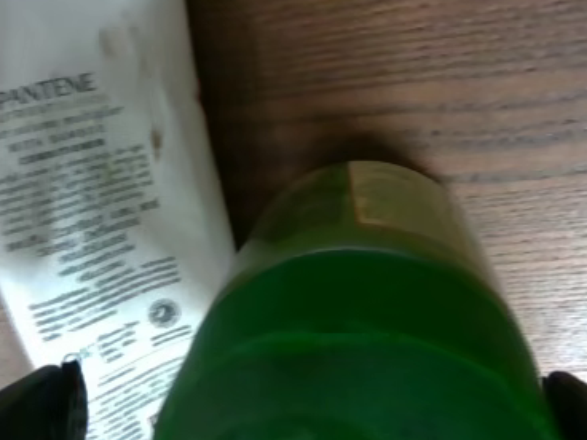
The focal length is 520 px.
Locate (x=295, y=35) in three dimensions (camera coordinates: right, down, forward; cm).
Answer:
(0.1, -4.9, 13.6)

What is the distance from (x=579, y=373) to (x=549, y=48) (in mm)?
101

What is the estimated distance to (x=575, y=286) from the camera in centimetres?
15.1

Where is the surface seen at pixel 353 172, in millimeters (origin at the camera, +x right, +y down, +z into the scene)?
(15, -12, 128)

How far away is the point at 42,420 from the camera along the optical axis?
77 millimetres

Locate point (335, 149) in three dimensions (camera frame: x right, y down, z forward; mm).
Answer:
(12, -20, 145)

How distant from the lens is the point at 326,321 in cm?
6.8

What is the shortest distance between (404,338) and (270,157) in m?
0.092

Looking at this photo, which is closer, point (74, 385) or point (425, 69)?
point (74, 385)

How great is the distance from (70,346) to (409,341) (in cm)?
9.7

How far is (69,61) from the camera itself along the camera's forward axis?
12.1 cm

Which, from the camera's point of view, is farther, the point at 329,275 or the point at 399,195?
the point at 399,195

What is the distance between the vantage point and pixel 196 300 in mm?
144

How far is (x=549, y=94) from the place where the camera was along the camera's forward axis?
13.2cm

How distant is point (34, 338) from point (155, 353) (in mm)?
30

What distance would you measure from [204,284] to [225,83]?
0.183 feet

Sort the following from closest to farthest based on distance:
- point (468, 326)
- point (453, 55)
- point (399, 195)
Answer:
1. point (468, 326)
2. point (399, 195)
3. point (453, 55)

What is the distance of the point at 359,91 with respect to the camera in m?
0.139

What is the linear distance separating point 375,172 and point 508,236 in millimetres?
49

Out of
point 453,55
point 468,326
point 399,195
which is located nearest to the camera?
point 468,326

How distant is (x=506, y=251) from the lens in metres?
0.150

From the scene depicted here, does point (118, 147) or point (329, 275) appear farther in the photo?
point (118, 147)

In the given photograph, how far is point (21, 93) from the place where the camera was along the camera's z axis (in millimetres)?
119
